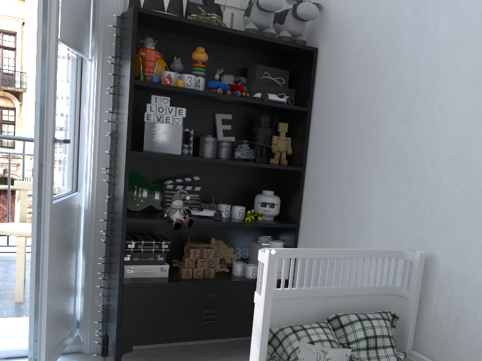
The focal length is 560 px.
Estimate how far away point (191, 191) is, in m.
2.872
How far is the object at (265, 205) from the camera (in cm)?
303.9
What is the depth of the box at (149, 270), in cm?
278.7
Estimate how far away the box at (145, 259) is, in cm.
276.7
